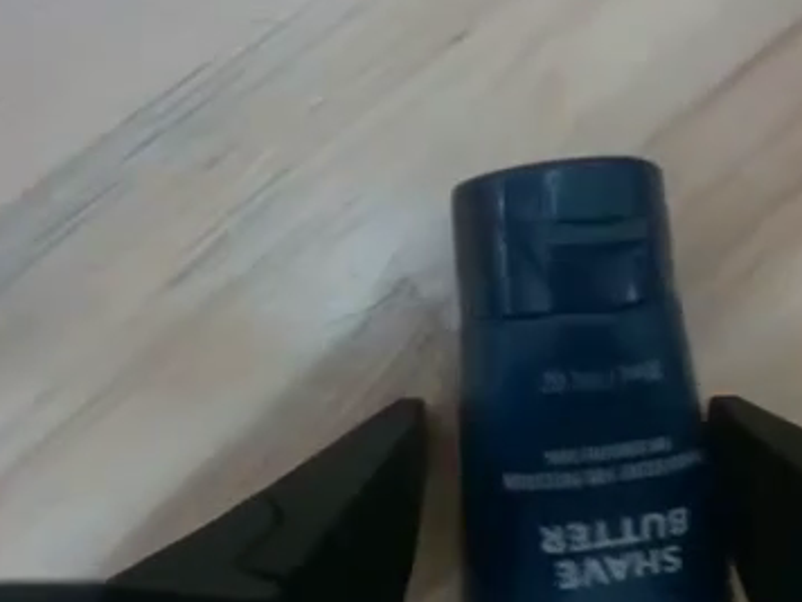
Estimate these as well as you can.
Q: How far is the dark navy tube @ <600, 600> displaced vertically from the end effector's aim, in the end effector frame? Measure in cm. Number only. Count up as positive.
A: -0.3
